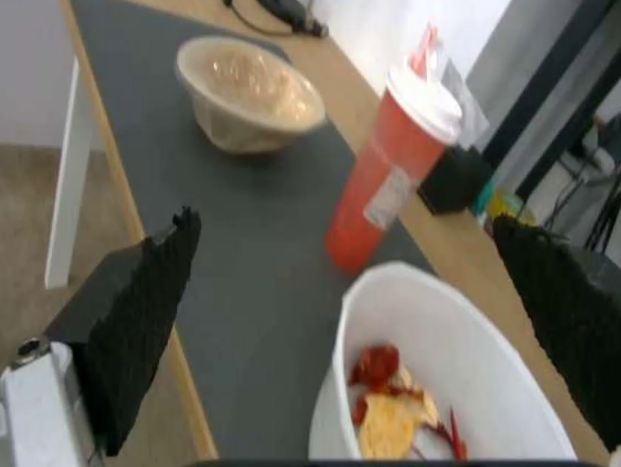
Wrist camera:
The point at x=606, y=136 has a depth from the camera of 1793 mm.
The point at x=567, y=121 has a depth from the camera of 1150 mm.
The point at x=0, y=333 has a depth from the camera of 944 mm.
